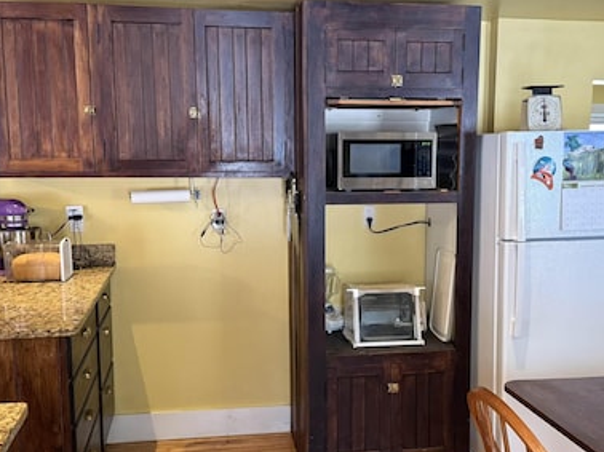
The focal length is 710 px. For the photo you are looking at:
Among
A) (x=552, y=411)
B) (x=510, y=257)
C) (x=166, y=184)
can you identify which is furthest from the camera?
(x=166, y=184)

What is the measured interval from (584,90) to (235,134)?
1.83 metres

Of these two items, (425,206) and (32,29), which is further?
(425,206)

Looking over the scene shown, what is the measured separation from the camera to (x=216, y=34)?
328 cm

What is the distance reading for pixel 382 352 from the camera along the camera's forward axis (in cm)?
333

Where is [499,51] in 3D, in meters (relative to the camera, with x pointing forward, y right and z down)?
(3.57, 1.00, -0.88)

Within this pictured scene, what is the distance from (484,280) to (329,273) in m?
0.86

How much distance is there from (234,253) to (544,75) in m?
1.85

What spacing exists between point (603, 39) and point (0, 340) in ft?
10.4

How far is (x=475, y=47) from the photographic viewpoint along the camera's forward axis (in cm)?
320

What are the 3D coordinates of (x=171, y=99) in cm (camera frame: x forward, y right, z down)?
(328, -59, -57)

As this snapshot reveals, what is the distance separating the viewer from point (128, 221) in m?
3.67

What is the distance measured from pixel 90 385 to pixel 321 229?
3.88 feet

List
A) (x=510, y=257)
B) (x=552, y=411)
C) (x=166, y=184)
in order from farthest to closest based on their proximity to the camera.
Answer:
(x=166, y=184)
(x=510, y=257)
(x=552, y=411)

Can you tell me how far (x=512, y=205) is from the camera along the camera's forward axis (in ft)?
10.1

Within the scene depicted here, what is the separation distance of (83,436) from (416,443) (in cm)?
154

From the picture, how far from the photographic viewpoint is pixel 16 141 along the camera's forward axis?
10.6 feet

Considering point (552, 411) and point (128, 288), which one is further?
point (128, 288)

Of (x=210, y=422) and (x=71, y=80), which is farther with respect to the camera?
(x=210, y=422)

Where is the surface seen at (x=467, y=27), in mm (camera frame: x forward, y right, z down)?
(3190, 748, -893)

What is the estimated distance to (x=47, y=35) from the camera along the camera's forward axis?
3.18m

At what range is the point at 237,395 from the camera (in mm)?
3864

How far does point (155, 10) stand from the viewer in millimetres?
3228
